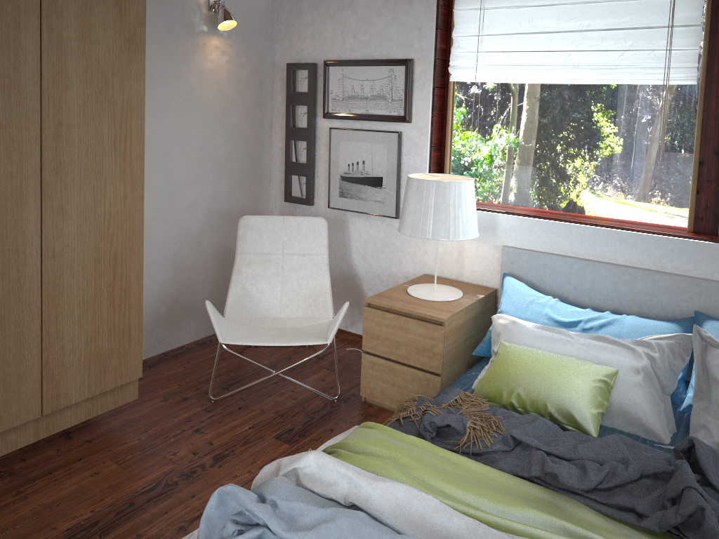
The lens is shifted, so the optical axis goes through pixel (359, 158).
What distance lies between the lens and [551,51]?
3103mm

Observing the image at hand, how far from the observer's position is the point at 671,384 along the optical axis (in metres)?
2.33

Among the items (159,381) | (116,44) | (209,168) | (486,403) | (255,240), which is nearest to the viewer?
(486,403)

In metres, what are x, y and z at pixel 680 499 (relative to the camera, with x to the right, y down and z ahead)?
(0.83, 0.88, 1.58)

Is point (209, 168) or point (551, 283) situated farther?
point (209, 168)

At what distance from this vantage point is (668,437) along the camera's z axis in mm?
2152

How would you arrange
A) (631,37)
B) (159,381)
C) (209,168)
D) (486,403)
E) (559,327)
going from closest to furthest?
(486,403) → (559,327) → (631,37) → (159,381) → (209,168)

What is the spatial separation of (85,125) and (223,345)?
3.84 feet

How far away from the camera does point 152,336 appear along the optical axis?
134 inches

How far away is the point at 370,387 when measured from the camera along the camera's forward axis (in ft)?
9.65

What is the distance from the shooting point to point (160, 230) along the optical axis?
3401 millimetres

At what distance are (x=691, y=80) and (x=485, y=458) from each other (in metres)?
1.89

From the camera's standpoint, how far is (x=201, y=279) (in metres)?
3.67

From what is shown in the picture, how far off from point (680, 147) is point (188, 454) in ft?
8.31

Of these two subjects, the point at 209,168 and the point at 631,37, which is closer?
the point at 631,37

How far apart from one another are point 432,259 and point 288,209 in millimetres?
1080

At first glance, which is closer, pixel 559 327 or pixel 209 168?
pixel 559 327

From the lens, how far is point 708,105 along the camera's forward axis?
2753 mm

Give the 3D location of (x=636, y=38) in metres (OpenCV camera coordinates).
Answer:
(1.31, -0.57, 2.89)

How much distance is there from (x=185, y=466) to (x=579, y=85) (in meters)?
2.47

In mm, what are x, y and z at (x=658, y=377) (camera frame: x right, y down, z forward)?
(1137, 836, 2331)

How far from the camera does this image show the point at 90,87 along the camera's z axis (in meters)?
2.36

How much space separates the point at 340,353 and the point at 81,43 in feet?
7.28
